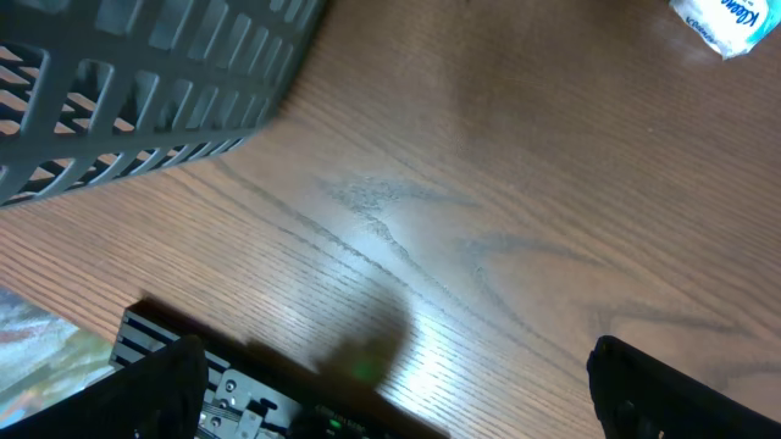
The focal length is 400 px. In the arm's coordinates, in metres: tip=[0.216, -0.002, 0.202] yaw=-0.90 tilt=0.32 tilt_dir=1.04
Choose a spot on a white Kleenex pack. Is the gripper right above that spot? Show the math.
White Kleenex pack: pixel (734, 23)
Where the gripper would land: (424, 222)
Offset right in the image ~ 0.181 m
Offset up in the image ~ 0.130 m
Image right, in the arm's axes = (cos(yaw), sin(yaw)) = (cos(-0.90), sin(-0.90)) = (0.622, -0.783)
Image up, in the arm's axes = (-sin(yaw), cos(yaw)) = (0.783, 0.622)
Move = offset right * image right + offset up * image up = 0.181 * (0.622, -0.783) + 0.130 * (0.783, 0.622) = (0.214, -0.061) m
Target = tip + move = (0.216, -0.002) + (0.214, -0.061) = (0.430, -0.063) m
Distance to move = sqrt(0.214**2 + (-0.061)**2) = 0.223 m
Lined up (within 0.02 m)? 0.223 >= 0.02, so no
